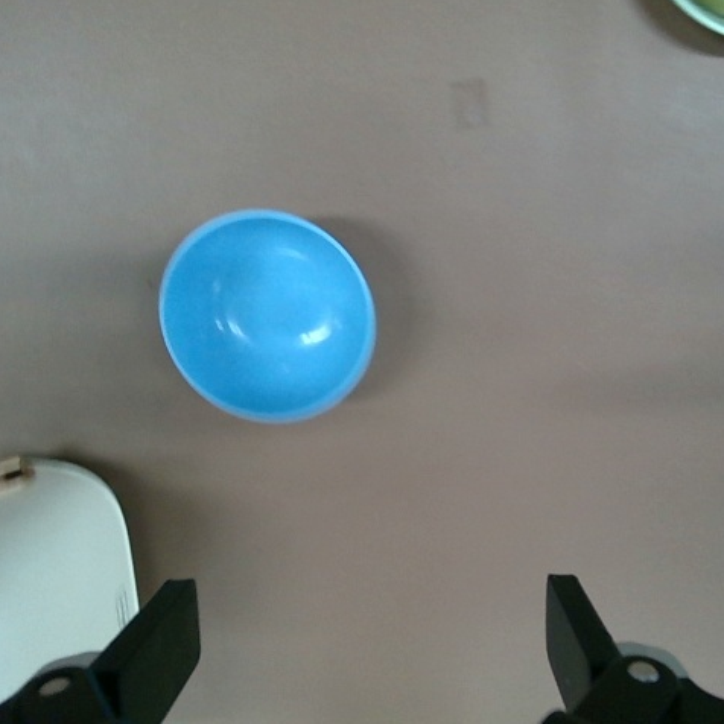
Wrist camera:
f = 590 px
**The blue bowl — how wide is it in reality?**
13.5 cm

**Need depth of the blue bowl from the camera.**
41.1 cm

